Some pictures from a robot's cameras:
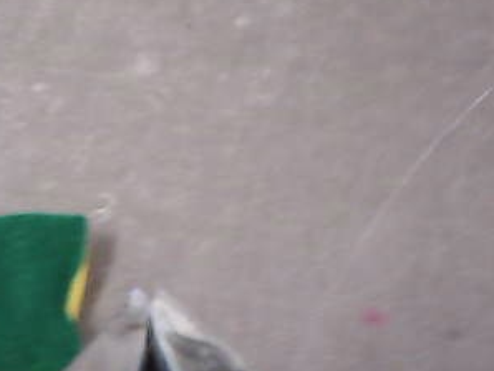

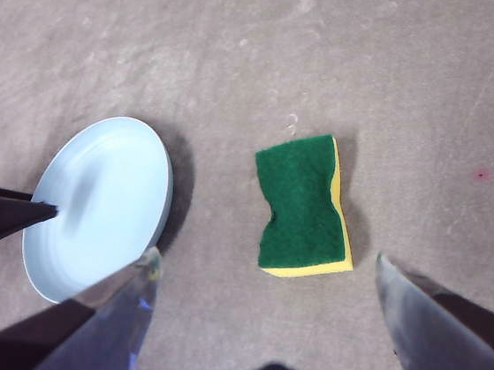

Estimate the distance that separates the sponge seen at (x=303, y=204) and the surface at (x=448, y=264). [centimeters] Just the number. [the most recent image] 10.6
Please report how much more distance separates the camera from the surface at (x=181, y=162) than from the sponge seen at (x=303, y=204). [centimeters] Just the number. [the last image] 12.3
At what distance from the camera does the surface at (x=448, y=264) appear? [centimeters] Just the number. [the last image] 26.4
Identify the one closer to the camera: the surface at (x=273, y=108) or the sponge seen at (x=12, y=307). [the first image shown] sponge seen at (x=12, y=307)
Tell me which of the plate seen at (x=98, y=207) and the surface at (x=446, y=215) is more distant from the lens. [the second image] plate seen at (x=98, y=207)
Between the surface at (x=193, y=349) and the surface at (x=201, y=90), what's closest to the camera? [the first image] surface at (x=193, y=349)
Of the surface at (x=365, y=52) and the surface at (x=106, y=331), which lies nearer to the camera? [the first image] surface at (x=106, y=331)
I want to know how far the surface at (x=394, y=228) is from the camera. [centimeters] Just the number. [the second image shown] 29.0
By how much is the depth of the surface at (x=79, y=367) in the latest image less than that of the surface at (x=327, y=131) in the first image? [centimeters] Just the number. 39.3
